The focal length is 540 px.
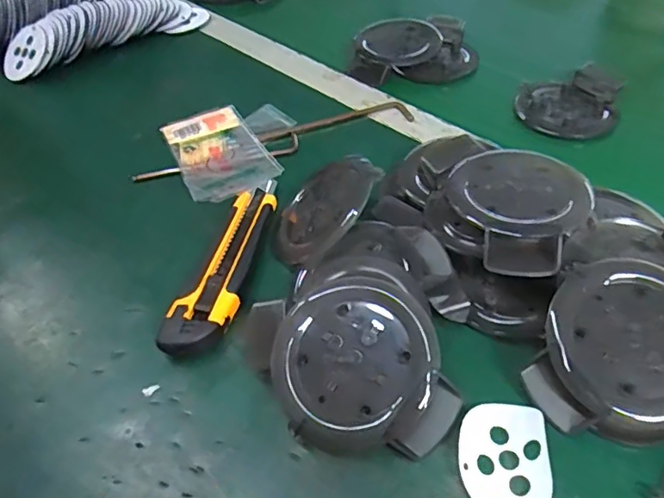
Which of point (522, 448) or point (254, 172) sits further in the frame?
point (254, 172)

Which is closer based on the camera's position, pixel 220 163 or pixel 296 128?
pixel 220 163

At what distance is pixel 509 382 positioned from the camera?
0.317 m

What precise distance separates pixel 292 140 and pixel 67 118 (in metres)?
0.220

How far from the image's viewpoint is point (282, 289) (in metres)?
0.370

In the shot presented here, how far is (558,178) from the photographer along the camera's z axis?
0.347 meters

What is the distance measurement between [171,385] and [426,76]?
0.380 meters

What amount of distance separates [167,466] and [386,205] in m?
0.223

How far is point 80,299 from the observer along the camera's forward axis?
0.378 meters

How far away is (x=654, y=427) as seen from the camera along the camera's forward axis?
269 mm

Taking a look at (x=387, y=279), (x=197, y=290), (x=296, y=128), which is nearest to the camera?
(x=387, y=279)

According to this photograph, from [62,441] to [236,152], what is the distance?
24.4 cm

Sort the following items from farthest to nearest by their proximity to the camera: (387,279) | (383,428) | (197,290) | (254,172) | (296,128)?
(296,128), (254,172), (197,290), (387,279), (383,428)

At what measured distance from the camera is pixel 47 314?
368 mm

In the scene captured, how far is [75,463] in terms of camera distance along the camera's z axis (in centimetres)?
30.0

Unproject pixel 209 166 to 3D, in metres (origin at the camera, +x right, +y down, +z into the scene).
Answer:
(-0.099, -0.067, 0.443)

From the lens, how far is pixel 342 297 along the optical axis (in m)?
0.306

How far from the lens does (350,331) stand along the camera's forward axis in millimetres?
297

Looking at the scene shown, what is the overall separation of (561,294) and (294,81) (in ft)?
1.130

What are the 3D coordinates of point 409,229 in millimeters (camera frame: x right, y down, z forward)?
(50, -13, 348)

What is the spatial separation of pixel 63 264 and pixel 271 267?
15.3cm

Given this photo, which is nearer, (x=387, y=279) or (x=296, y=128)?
(x=387, y=279)

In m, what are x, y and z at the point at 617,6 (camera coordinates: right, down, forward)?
(0.414, -0.352, 0.772)
